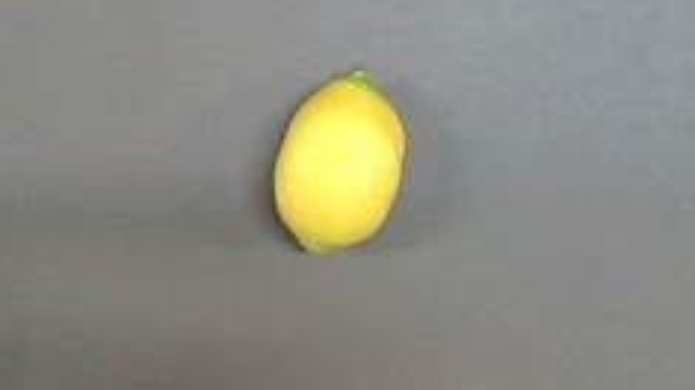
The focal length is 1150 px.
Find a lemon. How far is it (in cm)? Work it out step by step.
Position in the image: (344, 163)
Edge pixels: (340, 78), (340, 249)
Span in pixels = 249 − 78 = 171 px
Real span ≈ 8.3 cm
Depth = focal length × real span ÷ span in pixels = 1150 × 8.3 ÷ 171 = 55.8 cm
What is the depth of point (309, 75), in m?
0.600
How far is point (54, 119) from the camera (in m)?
0.608
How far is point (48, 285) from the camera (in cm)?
61.8
